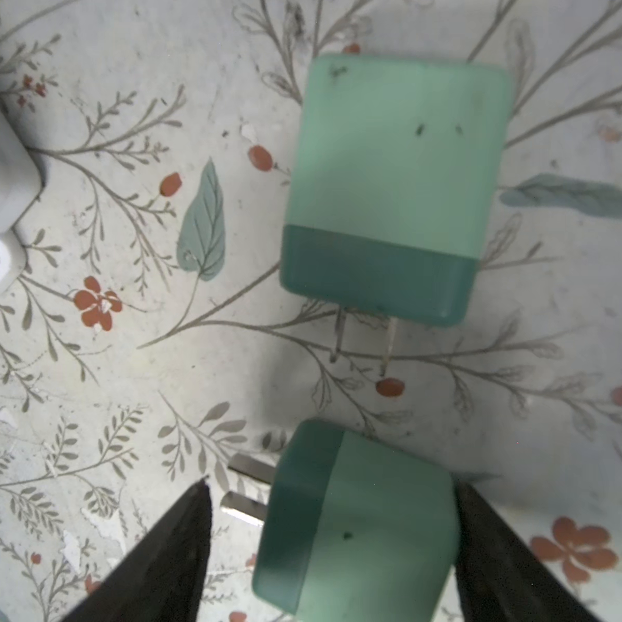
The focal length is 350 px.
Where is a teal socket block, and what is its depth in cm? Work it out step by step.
Pixel: (403, 124)
Edge pixels: (295, 163), (491, 202)
Size in pixels = √((491 - 295)² + (202 - 163)²) = 200 px
Physical size ≈ 3.9 cm
Distance = focal length · physical size / size in pixels = 350 · 3.9 / 200 = 6.8 cm
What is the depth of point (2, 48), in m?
0.11
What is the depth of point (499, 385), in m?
0.09
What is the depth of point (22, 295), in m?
0.13
